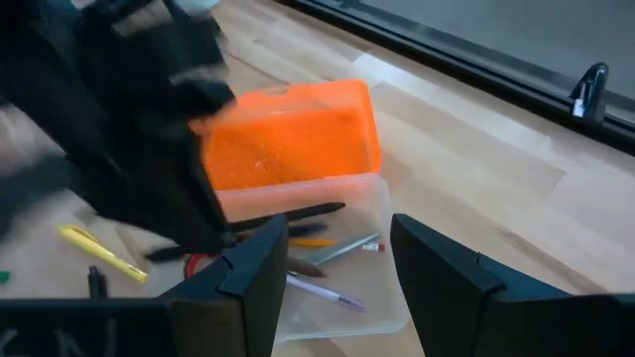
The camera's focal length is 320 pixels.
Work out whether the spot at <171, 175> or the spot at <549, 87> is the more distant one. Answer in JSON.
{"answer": "spot at <549, 87>"}
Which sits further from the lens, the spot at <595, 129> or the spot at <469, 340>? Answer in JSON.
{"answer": "spot at <595, 129>"}
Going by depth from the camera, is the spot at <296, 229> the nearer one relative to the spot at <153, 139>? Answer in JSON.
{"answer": false}
